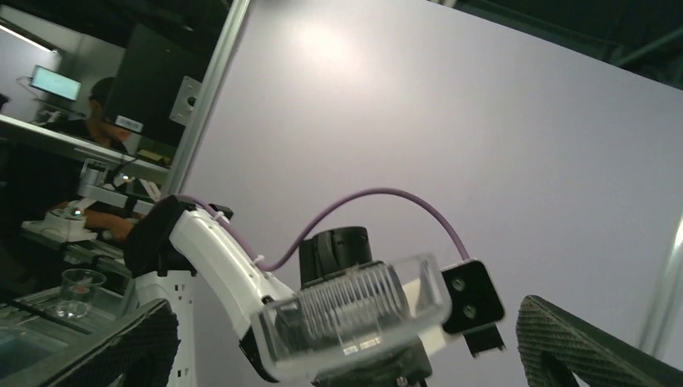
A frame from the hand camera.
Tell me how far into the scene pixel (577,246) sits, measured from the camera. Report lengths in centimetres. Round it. 70 centimetres
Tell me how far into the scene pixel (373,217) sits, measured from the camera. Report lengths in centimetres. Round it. 72 centimetres
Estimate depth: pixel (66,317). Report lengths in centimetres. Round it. 81 centimetres
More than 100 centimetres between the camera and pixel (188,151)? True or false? false
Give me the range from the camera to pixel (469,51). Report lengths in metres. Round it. 0.72 metres
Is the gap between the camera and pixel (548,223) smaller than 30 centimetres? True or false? false
